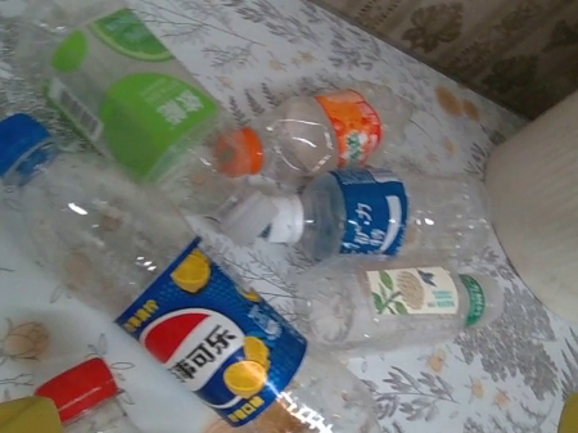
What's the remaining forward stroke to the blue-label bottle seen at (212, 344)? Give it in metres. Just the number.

0.108

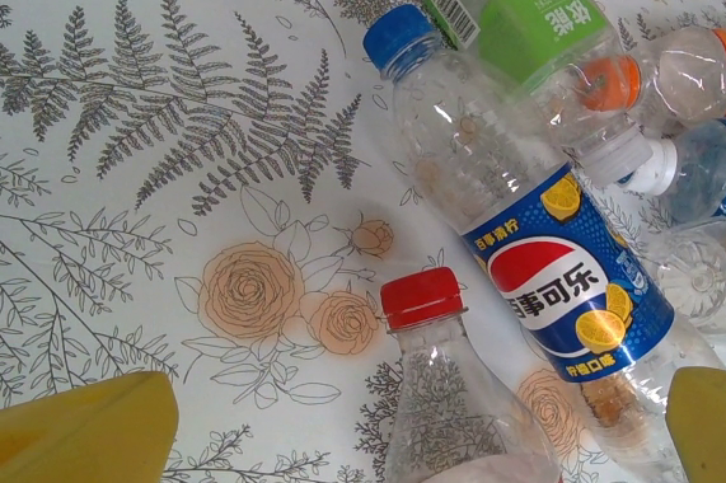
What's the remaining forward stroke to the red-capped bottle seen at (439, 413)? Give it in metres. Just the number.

0.054

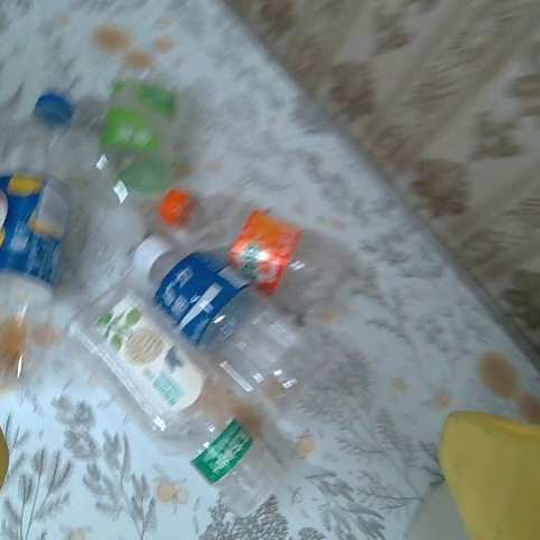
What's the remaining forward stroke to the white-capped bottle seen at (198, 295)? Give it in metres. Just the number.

0.188

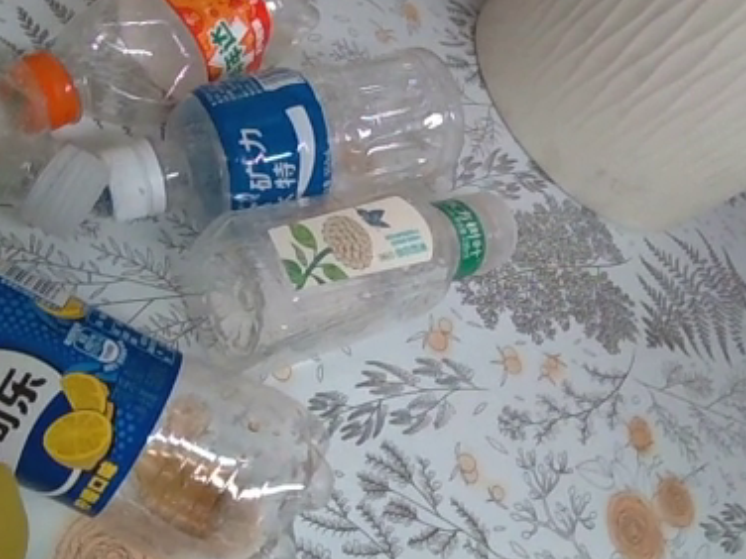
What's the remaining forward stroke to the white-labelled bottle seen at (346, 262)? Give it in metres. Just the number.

0.189

